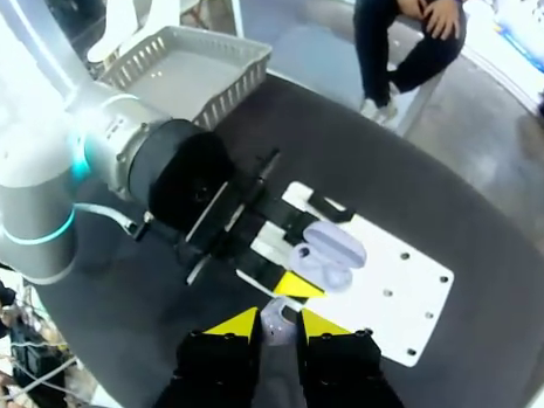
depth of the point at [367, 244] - 32.2 cm
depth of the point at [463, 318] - 26.9 cm
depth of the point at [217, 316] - 30.6 cm
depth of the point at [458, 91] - 132.6 cm
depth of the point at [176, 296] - 31.8 cm
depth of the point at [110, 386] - 26.4 cm
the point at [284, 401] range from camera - 25.9 cm
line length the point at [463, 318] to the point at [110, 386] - 59.4 cm
